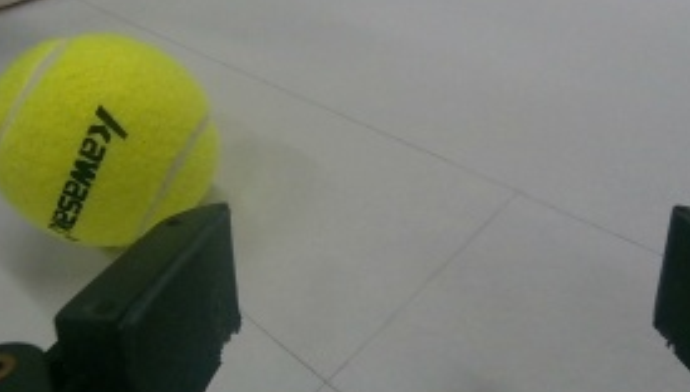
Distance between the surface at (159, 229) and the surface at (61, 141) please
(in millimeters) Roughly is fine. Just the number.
80
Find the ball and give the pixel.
(99, 141)
